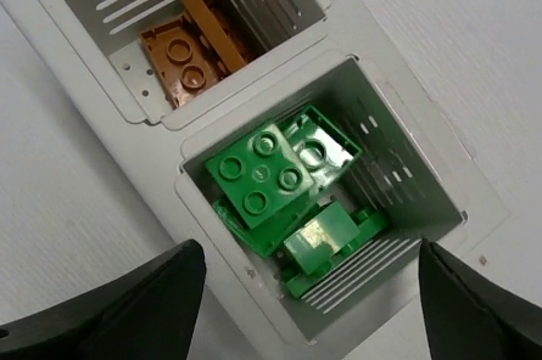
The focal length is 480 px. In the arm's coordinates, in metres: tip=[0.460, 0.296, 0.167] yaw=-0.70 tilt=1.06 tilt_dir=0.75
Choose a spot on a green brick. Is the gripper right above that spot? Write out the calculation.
Green brick: at (261, 174)
Going straight down, the gripper lands at: (286, 257)
Gap right in the image ≈ -0.013 m
Gap up in the image ≈ 0.032 m
Image right, in the arm's axes = (cos(yaw), sin(yaw)) = (cos(-0.70), sin(-0.70)) = (0.765, -0.644)
Image up, in the arm's axes = (-sin(yaw), cos(yaw)) = (0.644, 0.765)
Move = gap right × image right + gap up × image up = -0.013 × (0.765, -0.644) + 0.032 × (0.644, 0.765) = (0.011, 0.033) m
New position = tip + move = (0.460, 0.296) + (0.011, 0.033) = (0.471, 0.329) m
Length of the move = √(0.011² + 0.033²) = 0.035 m
Lined up (within 0.02 m)? 0.035 ≥ 0.02, so no
